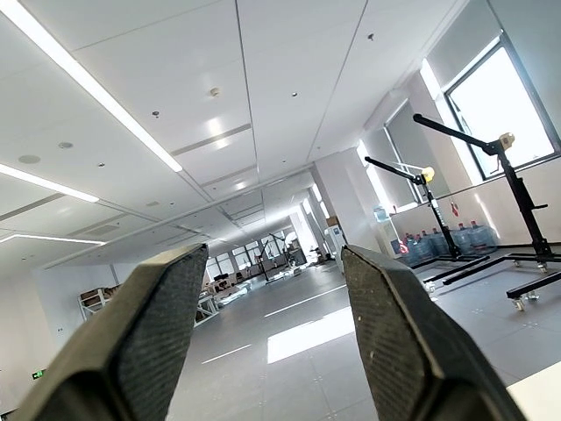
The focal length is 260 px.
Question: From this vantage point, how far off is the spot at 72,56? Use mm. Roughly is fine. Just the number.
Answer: 1657

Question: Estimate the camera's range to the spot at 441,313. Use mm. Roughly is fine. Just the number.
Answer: 60

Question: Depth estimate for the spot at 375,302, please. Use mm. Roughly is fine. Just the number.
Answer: 72

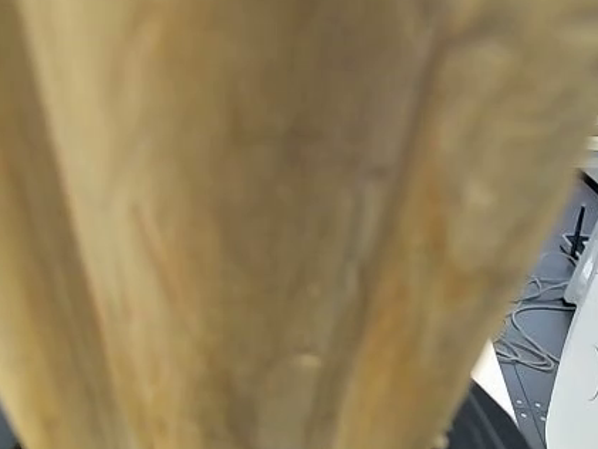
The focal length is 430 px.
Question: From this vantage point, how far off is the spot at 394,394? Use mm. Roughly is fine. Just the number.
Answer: 53

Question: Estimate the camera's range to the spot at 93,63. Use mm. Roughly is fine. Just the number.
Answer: 38

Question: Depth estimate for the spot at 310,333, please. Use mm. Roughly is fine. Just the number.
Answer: 48

